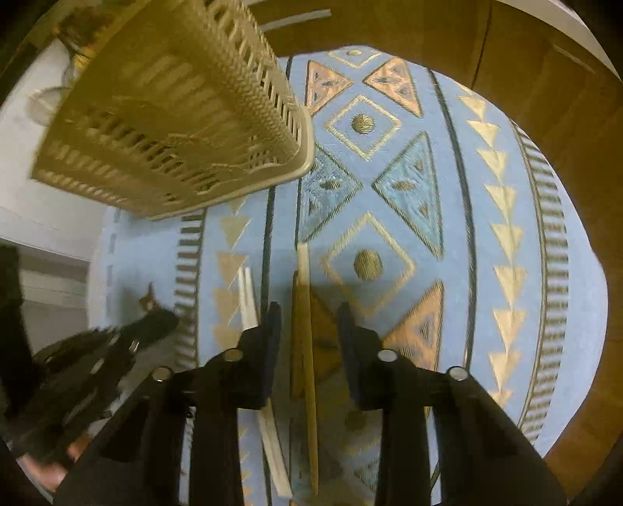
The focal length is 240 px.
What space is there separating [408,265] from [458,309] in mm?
43

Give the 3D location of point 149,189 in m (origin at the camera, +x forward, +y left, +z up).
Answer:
(0.157, 0.129, 0.052)

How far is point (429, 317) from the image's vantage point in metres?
0.128

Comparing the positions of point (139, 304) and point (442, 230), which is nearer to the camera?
point (442, 230)

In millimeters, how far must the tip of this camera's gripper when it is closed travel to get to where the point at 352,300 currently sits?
30

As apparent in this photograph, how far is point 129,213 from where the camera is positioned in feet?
0.762

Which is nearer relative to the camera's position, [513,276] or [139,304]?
[513,276]

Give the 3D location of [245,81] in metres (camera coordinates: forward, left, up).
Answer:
(0.086, 0.030, 0.079)

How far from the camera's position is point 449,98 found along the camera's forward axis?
0.459ft

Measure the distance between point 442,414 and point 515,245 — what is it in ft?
0.409

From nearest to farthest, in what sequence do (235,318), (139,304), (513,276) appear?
(513,276), (235,318), (139,304)

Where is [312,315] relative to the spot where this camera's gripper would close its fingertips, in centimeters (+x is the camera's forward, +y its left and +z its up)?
(2.0, -0.1, -0.2)

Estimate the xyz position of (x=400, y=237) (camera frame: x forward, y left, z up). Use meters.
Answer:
(0.140, -0.056, 0.010)

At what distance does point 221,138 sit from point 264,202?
61 millimetres

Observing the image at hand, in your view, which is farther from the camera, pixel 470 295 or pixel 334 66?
pixel 334 66

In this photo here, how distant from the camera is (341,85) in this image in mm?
170

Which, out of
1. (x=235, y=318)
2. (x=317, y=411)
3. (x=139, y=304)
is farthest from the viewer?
(x=139, y=304)

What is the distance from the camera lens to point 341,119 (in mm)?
165

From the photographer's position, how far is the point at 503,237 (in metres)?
0.119

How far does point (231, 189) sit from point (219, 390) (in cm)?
15.5

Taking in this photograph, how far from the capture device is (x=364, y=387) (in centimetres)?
6.3

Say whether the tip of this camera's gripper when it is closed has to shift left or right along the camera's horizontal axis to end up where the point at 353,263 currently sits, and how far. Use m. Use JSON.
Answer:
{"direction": "right", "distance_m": 0.026}

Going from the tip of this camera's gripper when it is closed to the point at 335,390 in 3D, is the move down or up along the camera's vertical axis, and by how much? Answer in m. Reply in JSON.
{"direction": "down", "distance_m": 0.052}

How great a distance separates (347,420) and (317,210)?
144 millimetres

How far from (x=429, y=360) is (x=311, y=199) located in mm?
130

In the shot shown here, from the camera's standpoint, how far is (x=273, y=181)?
0.564 feet

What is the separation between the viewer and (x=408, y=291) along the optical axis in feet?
0.441
